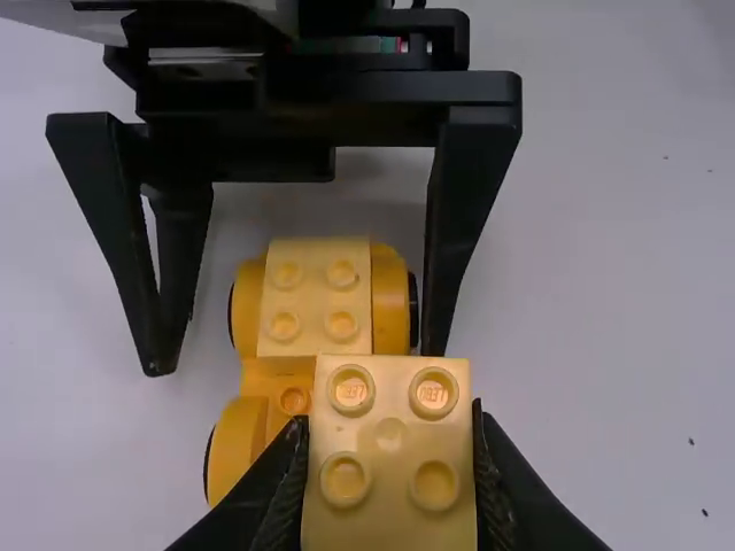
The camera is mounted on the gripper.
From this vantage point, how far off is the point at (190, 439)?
0.148 meters
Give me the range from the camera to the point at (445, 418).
0.087 meters
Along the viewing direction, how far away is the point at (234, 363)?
0.160 meters
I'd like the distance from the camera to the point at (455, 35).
0.115 meters
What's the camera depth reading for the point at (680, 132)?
0.211 meters
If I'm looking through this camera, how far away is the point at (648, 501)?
0.137 meters
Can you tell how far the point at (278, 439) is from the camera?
0.080 meters
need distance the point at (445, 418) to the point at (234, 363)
0.098 meters
